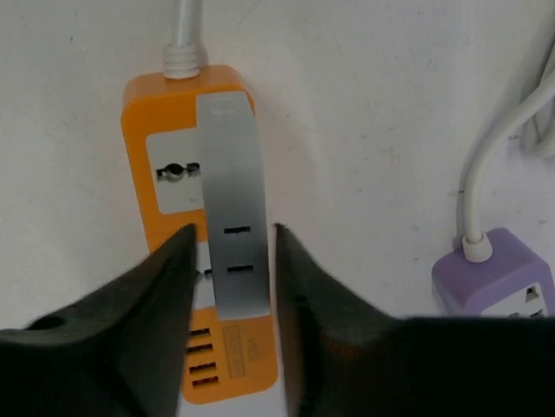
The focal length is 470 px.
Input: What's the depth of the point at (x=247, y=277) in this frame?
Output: 13.6 cm
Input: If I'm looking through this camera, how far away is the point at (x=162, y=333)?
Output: 9.1 cm
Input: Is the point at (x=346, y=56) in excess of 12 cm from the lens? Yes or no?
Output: yes
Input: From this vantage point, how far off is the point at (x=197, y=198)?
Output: 18.1 cm
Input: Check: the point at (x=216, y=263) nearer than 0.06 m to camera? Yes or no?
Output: no
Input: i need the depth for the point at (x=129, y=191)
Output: 20.7 cm
